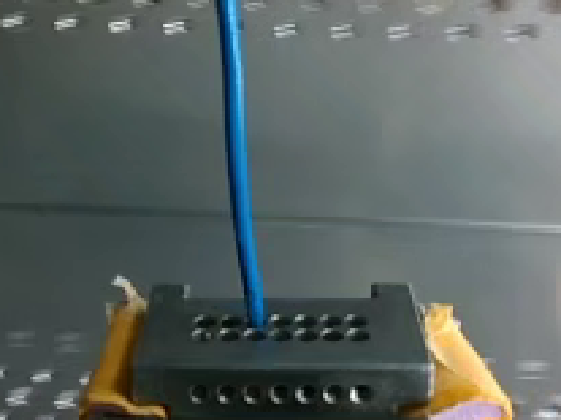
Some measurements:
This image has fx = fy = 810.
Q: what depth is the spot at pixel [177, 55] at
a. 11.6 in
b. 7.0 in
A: a
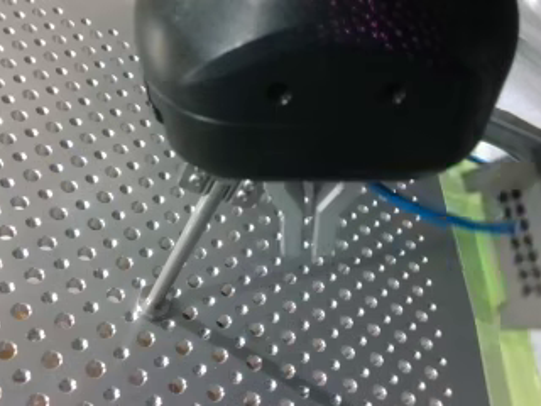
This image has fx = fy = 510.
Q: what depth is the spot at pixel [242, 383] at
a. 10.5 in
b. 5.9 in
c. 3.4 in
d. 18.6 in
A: a
